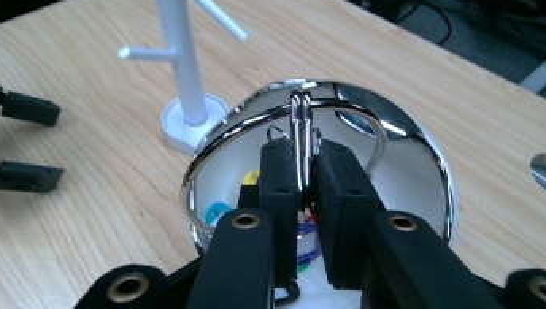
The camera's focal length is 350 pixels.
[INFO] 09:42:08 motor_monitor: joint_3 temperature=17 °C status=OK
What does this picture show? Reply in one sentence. Black gripper jaws hold a metal ring over a shiny bowl with small colourful items in it, next to a white stand with pegs on a wooden table.
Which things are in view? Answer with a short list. Gripper, metal ring, bowl, colourful items, white stand, table
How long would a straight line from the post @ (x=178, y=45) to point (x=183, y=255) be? 14.4 centimeters
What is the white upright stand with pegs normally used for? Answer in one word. Hanging
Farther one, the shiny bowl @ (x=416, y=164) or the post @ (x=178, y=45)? the post
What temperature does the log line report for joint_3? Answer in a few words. 17 °C
